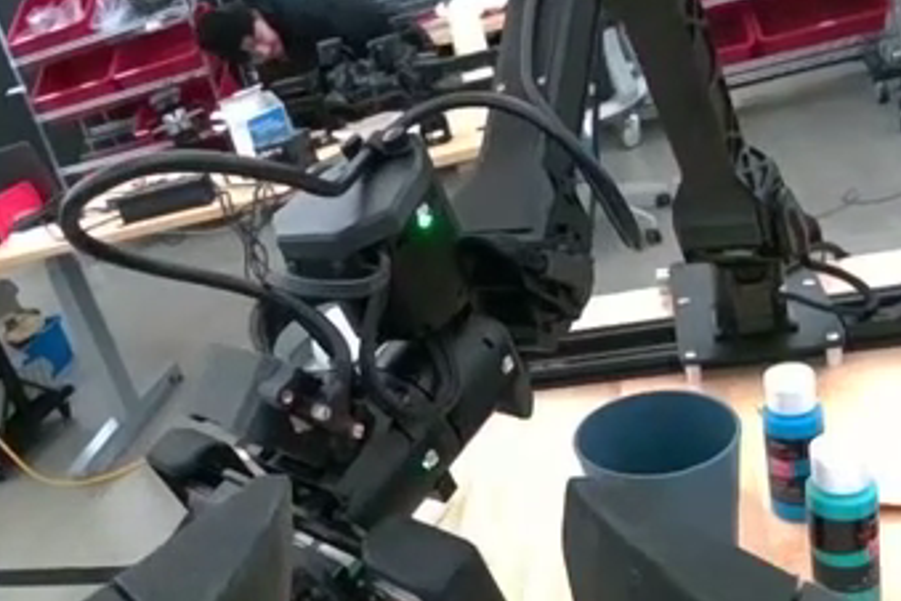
left or right: which way must the dark blue cup shift to be centred horizontally in the frame?
A. left B. right
Answer: A
If the camera-carrying gripper advances 0.2 meters, do the fingertips travel past the point even with the dark blue cup?
A. Yes B. No
Answer: B
